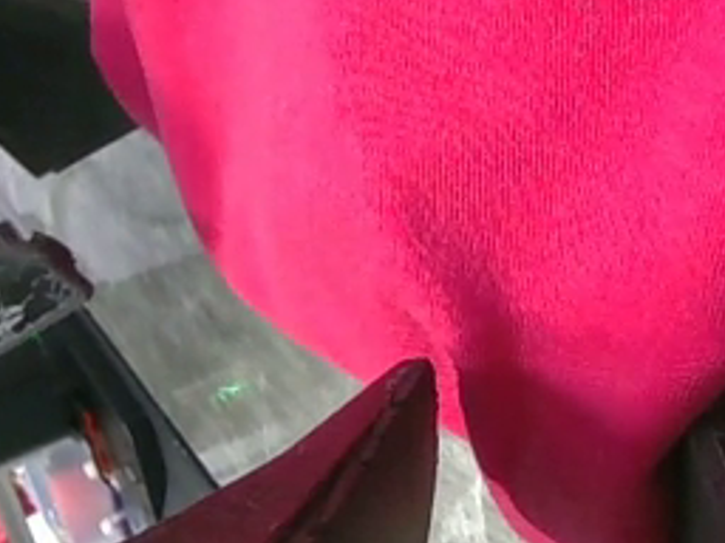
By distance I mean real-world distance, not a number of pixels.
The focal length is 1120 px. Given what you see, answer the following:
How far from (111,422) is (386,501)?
16.63 inches

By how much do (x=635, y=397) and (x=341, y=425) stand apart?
33 mm

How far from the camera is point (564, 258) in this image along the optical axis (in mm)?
123

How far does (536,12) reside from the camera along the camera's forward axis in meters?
0.112

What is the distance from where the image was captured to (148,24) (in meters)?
0.206

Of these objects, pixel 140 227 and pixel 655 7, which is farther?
pixel 140 227

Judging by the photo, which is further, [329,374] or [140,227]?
[140,227]

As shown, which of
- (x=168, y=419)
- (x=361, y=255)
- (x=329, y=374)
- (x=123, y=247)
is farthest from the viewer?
(x=168, y=419)

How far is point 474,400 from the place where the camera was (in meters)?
0.148

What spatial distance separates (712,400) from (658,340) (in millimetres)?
11

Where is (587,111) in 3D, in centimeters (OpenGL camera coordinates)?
(2.3, 1.6, -11.3)

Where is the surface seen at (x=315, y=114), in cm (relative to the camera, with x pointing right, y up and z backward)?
(-0.6, 2.0, -14.7)

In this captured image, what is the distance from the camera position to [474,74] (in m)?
0.122

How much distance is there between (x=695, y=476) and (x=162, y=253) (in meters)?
0.278

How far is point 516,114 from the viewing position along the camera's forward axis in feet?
0.393

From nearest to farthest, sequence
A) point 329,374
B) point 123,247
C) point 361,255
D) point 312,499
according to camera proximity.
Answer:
point 312,499, point 361,255, point 329,374, point 123,247

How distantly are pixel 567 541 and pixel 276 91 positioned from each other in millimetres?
74

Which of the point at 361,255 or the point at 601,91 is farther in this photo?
the point at 361,255

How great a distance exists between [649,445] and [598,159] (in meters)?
0.036

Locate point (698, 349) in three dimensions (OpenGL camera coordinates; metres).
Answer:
(0.035, -0.008, -0.114)

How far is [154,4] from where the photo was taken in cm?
20.3

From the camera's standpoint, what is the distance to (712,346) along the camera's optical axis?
0.370 feet

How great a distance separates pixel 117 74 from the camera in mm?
247
